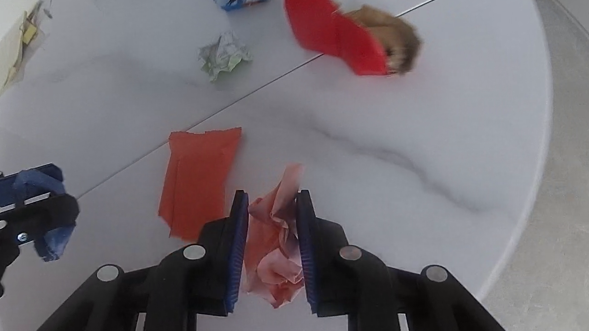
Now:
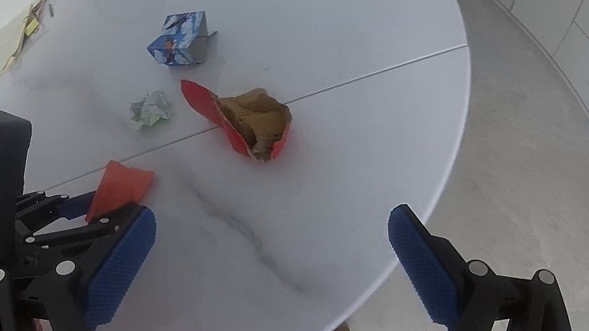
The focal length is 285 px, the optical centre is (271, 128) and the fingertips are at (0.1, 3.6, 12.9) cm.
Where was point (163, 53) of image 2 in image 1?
out of view
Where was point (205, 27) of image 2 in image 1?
out of view
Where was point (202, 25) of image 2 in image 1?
out of view
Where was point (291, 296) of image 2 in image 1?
[468, 220]
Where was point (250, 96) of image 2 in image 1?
[361, 11]
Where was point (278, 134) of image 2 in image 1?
[407, 45]
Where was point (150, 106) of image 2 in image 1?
[227, 47]
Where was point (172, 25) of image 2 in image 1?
out of view
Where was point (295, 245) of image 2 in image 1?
[458, 162]
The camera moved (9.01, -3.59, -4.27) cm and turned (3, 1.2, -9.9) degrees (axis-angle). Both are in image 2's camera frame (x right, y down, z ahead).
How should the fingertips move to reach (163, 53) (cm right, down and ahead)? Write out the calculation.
In image 1: out of view, so can't triangulate
Estimated depth: about 27.3 cm
Right of the camera: about -11.2 cm
Down from the camera: about -7.8 cm
Offset = (right, down, depth) - fingertips = (-11.2, -7.8, 27.3) - (0.1, 3.6, 12.9) = (-11.3, -11.4, 14.4) cm
Between the fingers? no
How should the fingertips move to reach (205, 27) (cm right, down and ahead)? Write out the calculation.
In image 1: out of view, so can't triangulate
Estimated depth: about 29.7 cm
Right of the camera: about -7.3 cm
Down from the camera: about -11.2 cm
Offset = (right, down, depth) - fingertips = (-7.3, -11.2, 29.7) - (0.1, 3.6, 12.9) = (-7.4, -14.8, 16.8) cm
Between the fingers? no
